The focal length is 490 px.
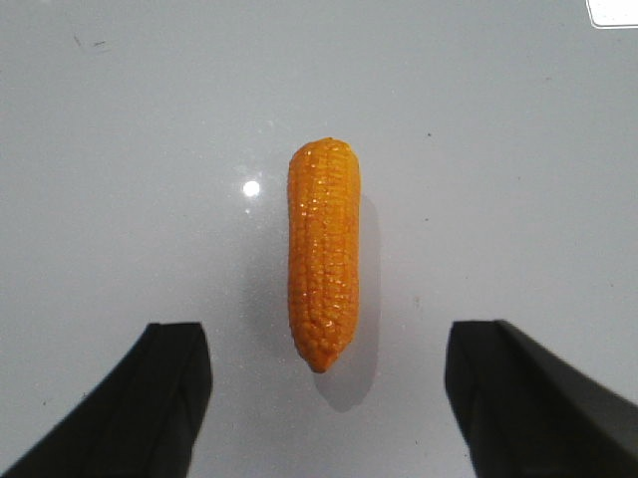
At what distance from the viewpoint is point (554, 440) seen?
7.6 cm

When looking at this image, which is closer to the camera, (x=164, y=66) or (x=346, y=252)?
(x=346, y=252)

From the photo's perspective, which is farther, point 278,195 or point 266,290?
point 278,195

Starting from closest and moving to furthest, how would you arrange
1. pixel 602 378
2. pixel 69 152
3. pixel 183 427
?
pixel 183 427 → pixel 602 378 → pixel 69 152

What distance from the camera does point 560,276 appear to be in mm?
287

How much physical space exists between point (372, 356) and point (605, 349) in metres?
0.125

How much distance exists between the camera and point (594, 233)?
0.296 m

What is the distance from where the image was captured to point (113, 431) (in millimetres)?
77

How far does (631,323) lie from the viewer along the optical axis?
0.892 feet

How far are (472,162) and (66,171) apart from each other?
0.282m

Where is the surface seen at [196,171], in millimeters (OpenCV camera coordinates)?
(-83, -39, 343)

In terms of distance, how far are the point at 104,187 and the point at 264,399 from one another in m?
0.185

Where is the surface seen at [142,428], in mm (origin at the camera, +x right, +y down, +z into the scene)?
(-27, 32, 77)

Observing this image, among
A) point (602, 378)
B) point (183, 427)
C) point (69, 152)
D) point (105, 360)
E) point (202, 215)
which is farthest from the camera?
point (69, 152)

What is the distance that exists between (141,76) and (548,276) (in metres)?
0.326

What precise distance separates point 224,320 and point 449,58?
247 millimetres

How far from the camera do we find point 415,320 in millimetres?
284

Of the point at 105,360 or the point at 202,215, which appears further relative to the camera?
the point at 202,215

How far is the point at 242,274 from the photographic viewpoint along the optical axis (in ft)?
1.006

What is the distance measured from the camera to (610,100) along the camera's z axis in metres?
0.335

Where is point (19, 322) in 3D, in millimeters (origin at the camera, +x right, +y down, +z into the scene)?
(-183, 59, 306)

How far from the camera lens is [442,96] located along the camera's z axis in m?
0.351

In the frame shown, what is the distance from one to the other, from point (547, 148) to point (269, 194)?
185 mm
